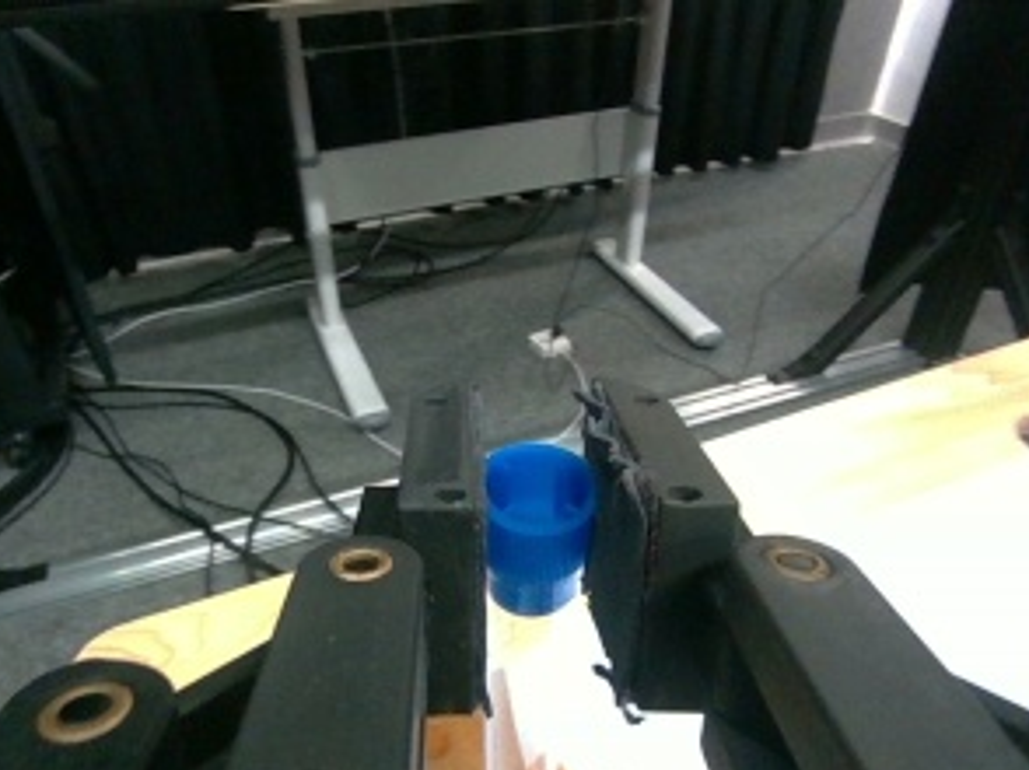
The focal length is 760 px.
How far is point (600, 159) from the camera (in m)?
1.65
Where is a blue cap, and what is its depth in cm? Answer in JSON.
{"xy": [540, 488], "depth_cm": 9.5}
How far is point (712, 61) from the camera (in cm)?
207.3
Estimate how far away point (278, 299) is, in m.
1.77
